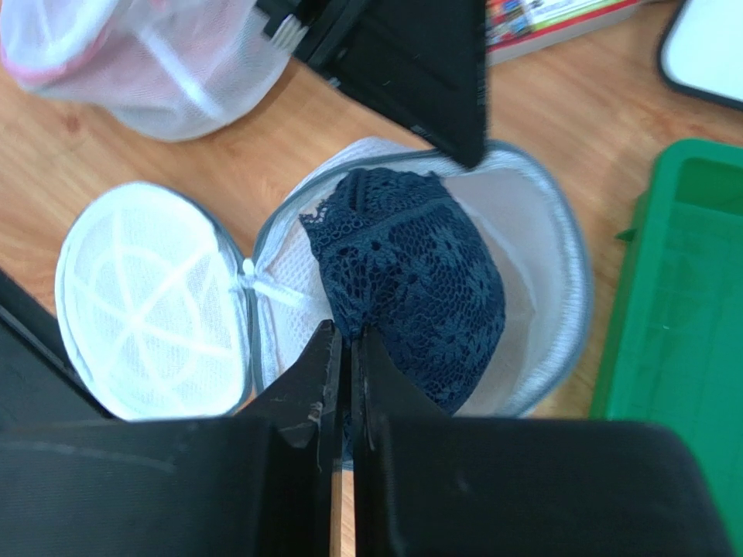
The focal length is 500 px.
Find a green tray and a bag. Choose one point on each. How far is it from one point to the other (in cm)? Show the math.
Green tray: at (727, 358), depth ~ 31.0 cm
Bag: at (169, 60), depth ~ 29.0 cm
Difference in the image plane ~ 38.5 cm
Depth difference = 31.0 - 29.0 = 2.0 cm
Total distance = sqrt(difference in the image plane**2 + depth difference**2) = sqrt(38.5**2 + 2.0**2) = 38.6 cm
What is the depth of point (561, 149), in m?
0.34
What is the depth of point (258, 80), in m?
0.31
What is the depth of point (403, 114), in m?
0.18
